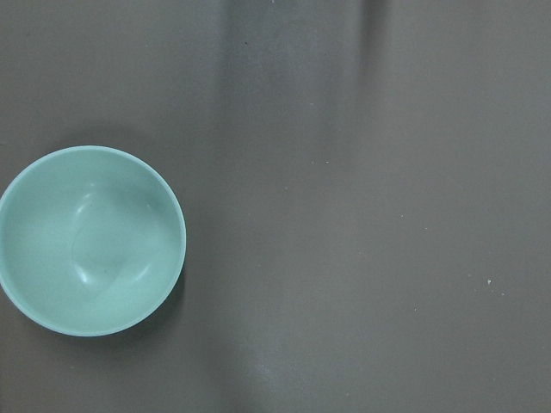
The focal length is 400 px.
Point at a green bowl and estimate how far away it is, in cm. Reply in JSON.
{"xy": [92, 227], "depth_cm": 32.9}
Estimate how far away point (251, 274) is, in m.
0.344
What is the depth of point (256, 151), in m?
0.346
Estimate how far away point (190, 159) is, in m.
0.342
